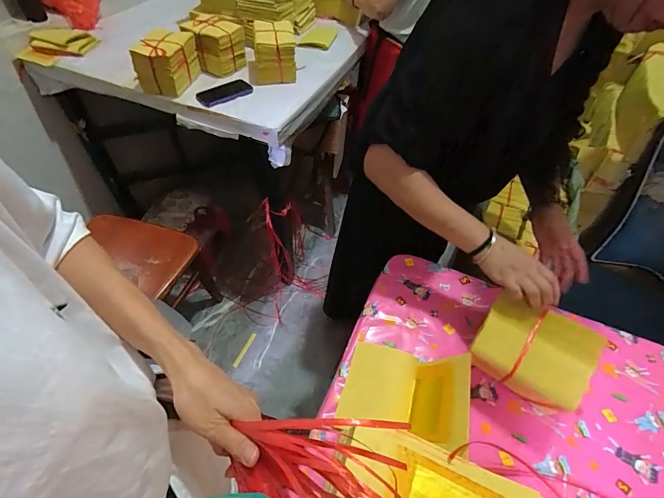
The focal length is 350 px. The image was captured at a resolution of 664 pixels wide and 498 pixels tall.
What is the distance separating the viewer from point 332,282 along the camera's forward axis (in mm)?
1273

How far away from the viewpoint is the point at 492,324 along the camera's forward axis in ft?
1.884

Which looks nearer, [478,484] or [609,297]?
[478,484]

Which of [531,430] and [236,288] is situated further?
[236,288]

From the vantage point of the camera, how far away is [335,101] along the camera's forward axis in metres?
1.328

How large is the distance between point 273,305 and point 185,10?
1.290 m

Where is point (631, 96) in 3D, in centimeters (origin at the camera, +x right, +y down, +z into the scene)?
(92.5, -47.1, 107.3)

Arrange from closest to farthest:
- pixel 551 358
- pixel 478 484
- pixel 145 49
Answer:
pixel 478 484 < pixel 551 358 < pixel 145 49

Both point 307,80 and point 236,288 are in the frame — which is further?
point 236,288

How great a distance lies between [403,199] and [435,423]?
360 millimetres

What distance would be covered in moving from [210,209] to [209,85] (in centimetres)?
64.2

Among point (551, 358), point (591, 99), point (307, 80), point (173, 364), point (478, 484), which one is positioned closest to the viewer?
point (173, 364)

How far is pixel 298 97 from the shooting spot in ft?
3.486

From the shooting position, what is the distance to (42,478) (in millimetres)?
184

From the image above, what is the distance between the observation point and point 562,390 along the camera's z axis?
1.729ft

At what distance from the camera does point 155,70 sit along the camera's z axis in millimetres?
983

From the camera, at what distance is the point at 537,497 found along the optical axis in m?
0.425

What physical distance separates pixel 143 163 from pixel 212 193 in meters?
0.320

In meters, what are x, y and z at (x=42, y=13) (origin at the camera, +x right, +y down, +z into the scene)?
(-1.008, -0.821, 1.209)

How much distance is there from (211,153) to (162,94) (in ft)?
2.142

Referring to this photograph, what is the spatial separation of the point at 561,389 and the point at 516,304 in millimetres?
137

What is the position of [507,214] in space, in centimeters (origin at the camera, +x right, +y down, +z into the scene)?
(53.8, -10.6, 106.5)

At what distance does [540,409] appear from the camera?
23.54 inches
